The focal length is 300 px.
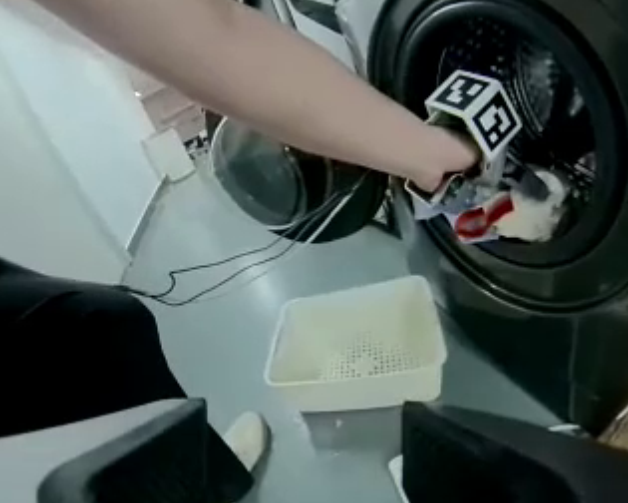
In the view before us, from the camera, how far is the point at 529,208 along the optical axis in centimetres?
36.6

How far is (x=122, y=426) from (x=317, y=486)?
1.995 ft

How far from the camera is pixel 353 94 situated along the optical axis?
262 millimetres

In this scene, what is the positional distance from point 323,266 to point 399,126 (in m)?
0.840

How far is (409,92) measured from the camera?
43.6cm

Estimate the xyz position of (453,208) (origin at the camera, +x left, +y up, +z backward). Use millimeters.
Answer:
(-178, 55, -366)

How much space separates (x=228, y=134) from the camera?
589 millimetres

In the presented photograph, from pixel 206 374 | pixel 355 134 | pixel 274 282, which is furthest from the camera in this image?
pixel 274 282

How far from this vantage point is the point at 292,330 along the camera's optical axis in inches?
28.79

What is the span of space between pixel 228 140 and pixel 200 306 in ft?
2.508

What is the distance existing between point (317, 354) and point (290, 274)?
0.440m

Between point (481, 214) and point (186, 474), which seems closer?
point (186, 474)

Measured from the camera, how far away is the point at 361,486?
0.480 m

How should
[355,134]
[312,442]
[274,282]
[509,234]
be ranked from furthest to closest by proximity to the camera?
[274,282], [312,442], [509,234], [355,134]

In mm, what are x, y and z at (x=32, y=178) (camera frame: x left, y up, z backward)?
(1288, 344, -1056)

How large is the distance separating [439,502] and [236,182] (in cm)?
67.4

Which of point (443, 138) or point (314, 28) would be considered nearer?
point (443, 138)

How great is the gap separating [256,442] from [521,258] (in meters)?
0.615

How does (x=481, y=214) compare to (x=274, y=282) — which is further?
(x=274, y=282)

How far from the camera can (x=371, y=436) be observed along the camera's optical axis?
21.94 inches

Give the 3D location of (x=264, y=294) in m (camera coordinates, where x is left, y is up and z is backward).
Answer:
(0.182, -0.157, -1.086)

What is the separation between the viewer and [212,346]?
935mm

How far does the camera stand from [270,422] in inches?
25.48
